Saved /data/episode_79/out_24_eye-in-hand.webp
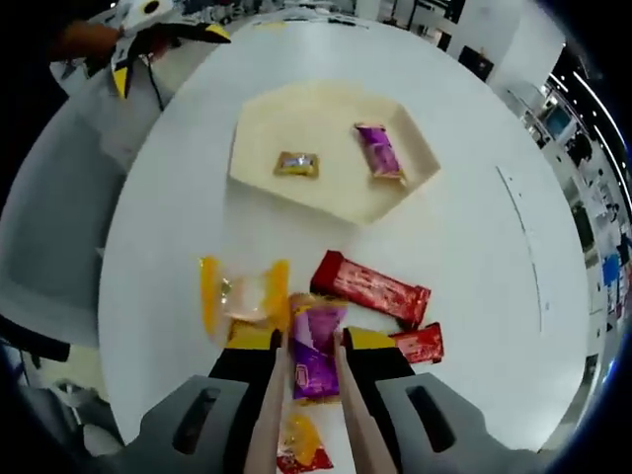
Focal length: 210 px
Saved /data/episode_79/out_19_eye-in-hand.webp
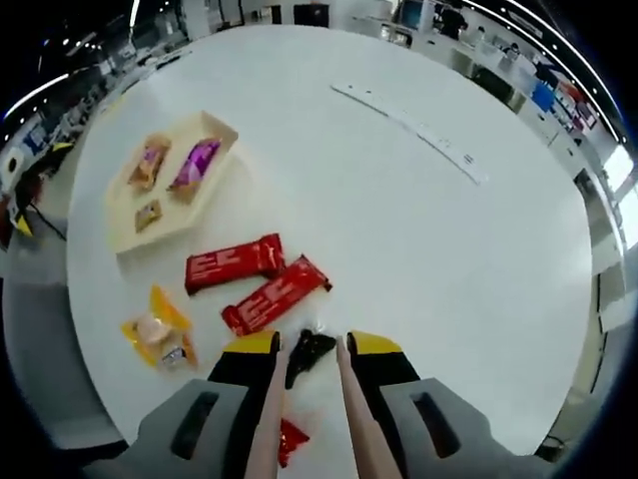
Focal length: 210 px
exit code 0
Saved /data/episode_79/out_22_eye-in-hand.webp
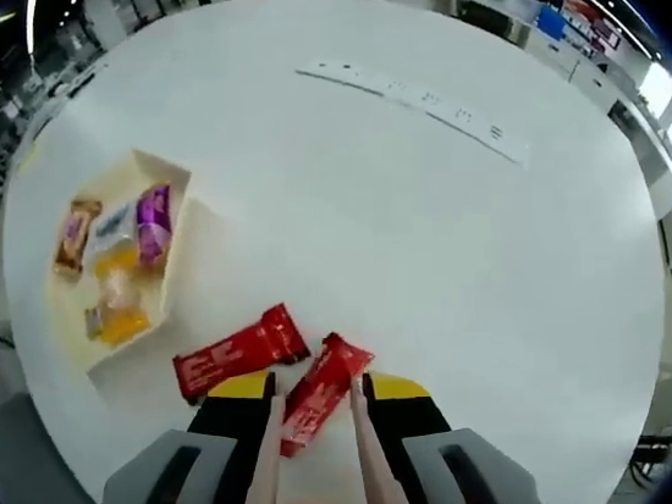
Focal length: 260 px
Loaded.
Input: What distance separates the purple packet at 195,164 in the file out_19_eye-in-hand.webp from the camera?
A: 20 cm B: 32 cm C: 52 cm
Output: A: 20 cm
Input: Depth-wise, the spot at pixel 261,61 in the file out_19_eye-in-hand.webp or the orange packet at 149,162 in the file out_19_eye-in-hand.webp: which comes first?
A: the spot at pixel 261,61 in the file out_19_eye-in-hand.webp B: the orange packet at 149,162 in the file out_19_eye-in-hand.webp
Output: B: the orange packet at 149,162 in the file out_19_eye-in-hand.webp
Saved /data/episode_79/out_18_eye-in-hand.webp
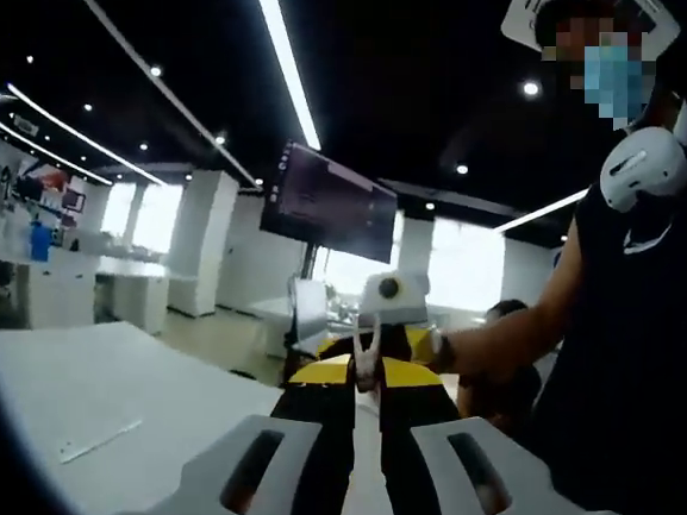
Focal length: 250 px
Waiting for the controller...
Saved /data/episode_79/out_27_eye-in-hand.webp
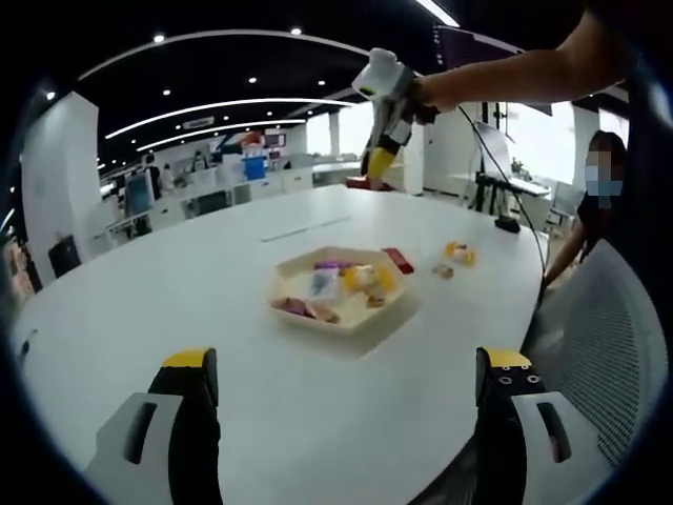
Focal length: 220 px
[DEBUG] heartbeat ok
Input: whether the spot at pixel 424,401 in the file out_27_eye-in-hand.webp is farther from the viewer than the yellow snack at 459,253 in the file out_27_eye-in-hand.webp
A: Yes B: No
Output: B: No
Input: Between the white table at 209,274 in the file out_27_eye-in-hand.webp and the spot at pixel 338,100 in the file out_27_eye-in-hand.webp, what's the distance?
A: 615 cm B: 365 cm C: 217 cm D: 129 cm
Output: A: 615 cm
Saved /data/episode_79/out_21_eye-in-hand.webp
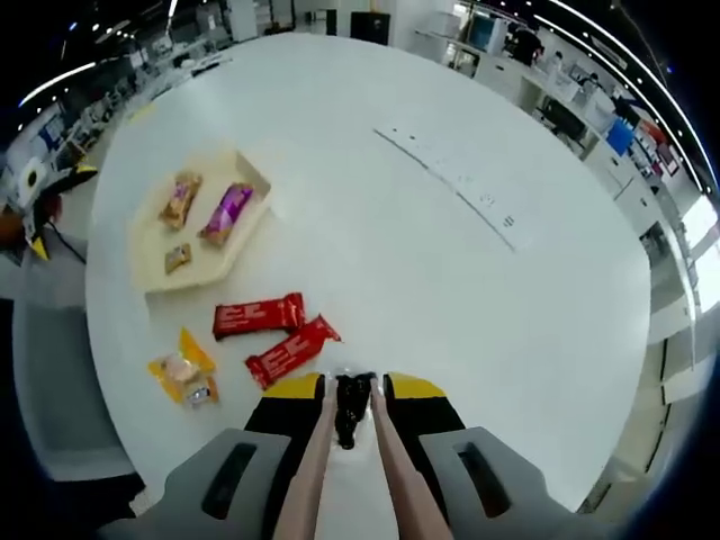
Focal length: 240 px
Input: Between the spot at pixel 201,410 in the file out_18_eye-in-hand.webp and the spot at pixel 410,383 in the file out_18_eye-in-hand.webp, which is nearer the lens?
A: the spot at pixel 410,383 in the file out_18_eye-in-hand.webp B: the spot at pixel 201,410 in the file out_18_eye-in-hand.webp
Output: A: the spot at pixel 410,383 in the file out_18_eye-in-hand.webp
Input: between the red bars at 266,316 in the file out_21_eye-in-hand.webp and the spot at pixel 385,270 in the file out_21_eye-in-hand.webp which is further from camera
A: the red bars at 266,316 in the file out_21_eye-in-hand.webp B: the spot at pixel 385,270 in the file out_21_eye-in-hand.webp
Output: B: the spot at pixel 385,270 in the file out_21_eye-in-hand.webp
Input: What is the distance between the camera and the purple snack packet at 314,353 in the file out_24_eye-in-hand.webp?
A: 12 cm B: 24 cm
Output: A: 12 cm
